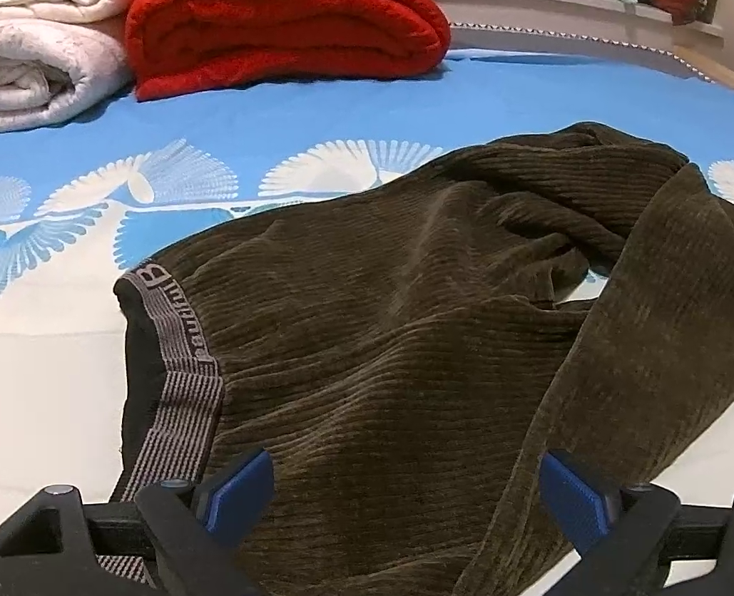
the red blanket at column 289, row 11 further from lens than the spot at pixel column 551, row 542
Yes
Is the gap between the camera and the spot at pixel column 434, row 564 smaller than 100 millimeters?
No
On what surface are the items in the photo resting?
The items are resting on what appears to be a bed covered with a blue and white patterned sheet.
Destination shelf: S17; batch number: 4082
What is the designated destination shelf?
The designated destination shelf is S17.
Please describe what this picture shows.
A dark brown ribbed garment with a lettered waistband lies crumpled on a blue and white patterned sheet between two gripper fingers, with a folded red blanket and a pale folded textile behind it.
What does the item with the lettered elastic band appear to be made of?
It appears to be made of a soft, ribbed fabric resembling corduroy.
